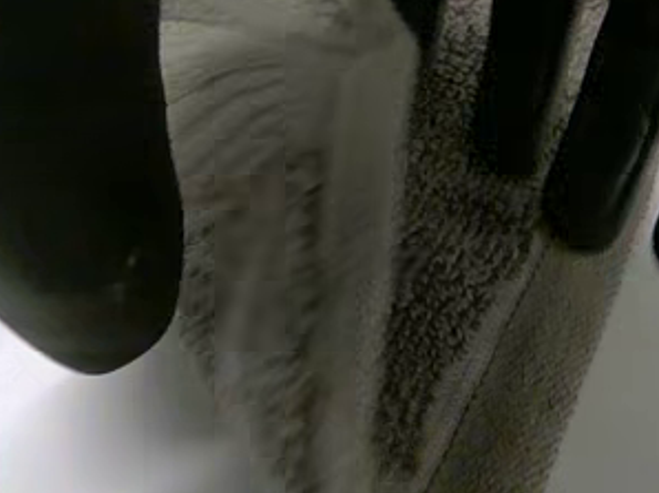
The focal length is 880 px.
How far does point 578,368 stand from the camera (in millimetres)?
146

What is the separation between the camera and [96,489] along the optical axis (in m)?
0.13

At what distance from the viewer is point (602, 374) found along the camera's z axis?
14.6 cm

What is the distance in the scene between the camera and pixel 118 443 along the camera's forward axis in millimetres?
135

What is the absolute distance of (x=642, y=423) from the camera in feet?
0.46

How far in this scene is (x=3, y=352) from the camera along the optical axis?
5.67 inches
